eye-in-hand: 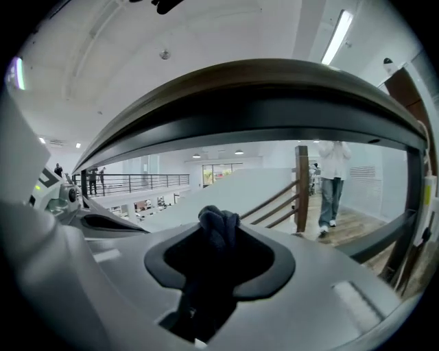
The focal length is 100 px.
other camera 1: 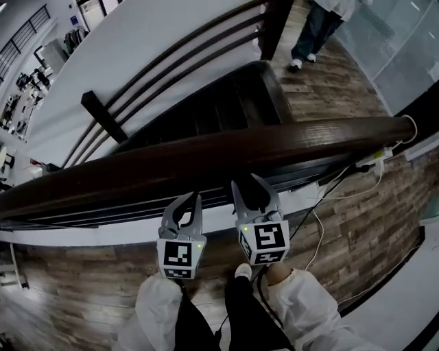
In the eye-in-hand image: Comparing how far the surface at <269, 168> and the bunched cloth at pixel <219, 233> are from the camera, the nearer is the bunched cloth at pixel <219, 233>.
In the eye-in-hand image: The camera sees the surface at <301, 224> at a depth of 116 cm.
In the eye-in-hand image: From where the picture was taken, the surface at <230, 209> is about 154 cm away.
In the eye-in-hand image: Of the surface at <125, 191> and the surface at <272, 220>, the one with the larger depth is the surface at <125, 191>.
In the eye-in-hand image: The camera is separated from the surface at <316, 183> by 296 cm.
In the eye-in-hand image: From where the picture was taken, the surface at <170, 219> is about 189 cm away.
